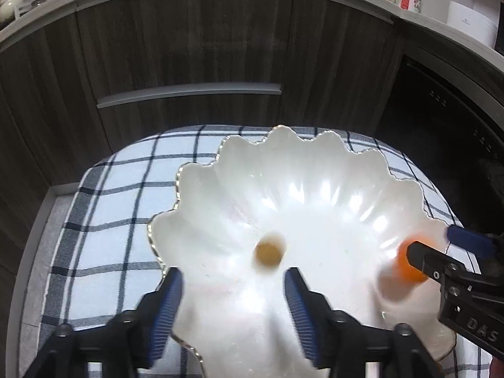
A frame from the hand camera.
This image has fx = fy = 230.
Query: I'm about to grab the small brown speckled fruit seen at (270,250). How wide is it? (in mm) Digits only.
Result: 28
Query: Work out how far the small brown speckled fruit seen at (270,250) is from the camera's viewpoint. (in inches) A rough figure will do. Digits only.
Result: 8
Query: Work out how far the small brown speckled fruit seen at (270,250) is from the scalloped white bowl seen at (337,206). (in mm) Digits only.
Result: 109
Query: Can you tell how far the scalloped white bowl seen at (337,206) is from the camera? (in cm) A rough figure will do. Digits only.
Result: 25
